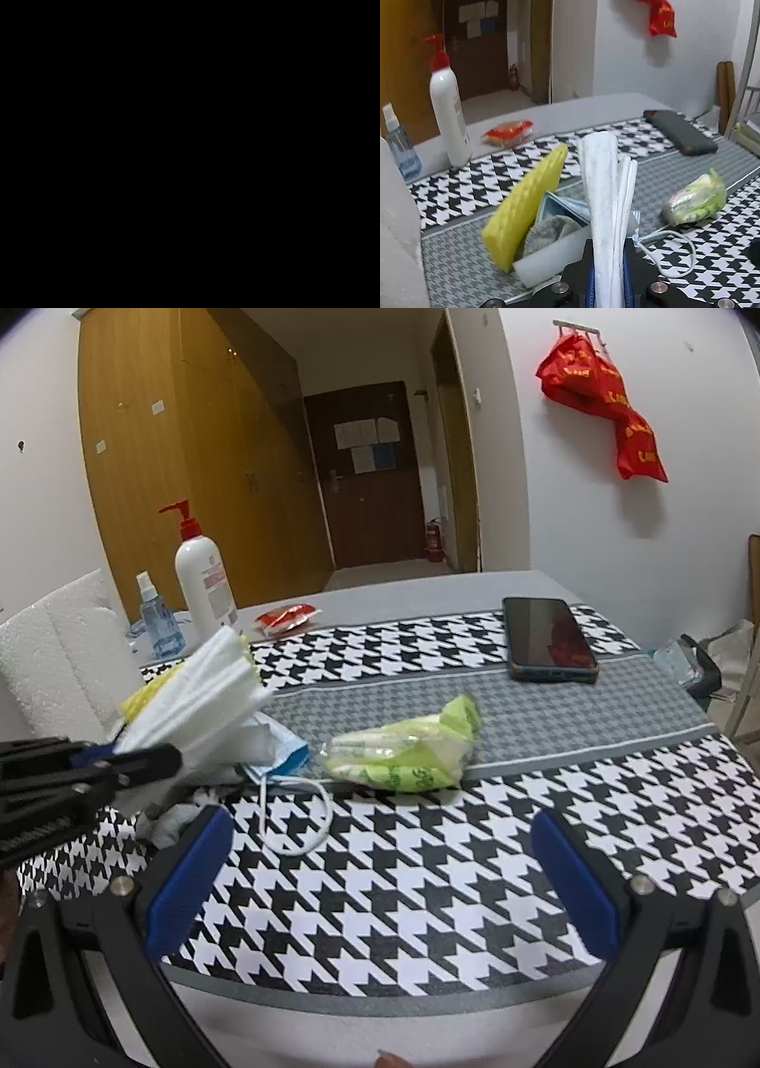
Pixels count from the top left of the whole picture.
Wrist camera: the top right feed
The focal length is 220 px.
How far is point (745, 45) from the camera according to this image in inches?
58.57

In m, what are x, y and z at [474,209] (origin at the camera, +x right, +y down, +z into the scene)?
(-0.114, 0.059, 0.235)

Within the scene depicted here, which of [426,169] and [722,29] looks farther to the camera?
[722,29]

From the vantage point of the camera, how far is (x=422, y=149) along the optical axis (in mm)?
383

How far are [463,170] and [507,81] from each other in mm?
3685

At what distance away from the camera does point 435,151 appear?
1.196 ft

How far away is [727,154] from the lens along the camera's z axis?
31.3 cm

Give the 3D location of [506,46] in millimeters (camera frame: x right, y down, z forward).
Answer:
(-1129, -1838, 3283)

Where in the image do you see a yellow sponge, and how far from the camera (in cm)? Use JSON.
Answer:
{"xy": [526, 212], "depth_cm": 16.1}

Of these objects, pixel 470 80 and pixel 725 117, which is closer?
pixel 725 117

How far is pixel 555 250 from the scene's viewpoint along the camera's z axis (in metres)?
0.148

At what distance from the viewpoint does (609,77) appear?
1.358m

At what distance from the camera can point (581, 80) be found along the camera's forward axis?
1492 millimetres

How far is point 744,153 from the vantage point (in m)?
0.318

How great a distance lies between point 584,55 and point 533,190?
139.2 cm

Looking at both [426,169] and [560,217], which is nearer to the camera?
[560,217]

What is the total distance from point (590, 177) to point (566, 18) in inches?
68.20

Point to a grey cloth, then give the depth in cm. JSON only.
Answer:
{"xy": [549, 229], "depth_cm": 16.2}

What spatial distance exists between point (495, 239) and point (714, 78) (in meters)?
2.304
